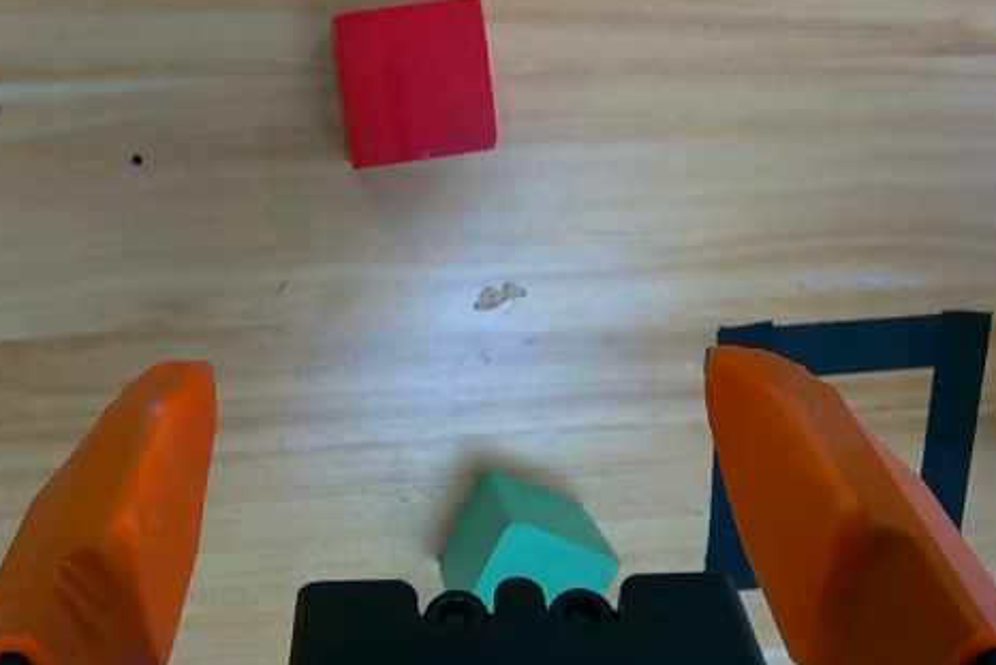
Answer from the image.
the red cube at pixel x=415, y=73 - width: 4.0 centimeters
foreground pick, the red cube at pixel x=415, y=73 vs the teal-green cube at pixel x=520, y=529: the red cube
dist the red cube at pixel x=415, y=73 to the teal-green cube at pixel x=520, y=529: 13.7 centimeters
